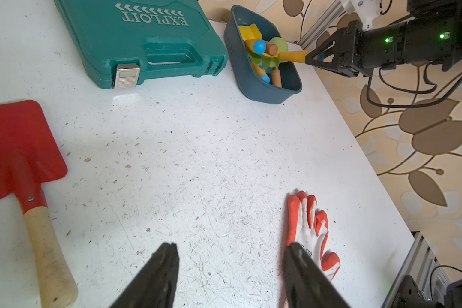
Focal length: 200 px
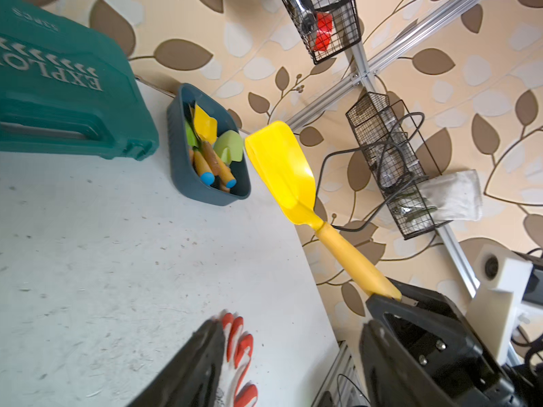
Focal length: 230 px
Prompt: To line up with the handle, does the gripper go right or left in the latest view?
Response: right

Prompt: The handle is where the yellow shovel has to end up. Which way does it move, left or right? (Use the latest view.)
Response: right

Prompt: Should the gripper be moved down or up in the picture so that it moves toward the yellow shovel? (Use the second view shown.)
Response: up

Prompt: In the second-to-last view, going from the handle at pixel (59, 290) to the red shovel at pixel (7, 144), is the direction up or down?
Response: up

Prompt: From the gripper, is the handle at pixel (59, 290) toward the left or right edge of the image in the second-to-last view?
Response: left

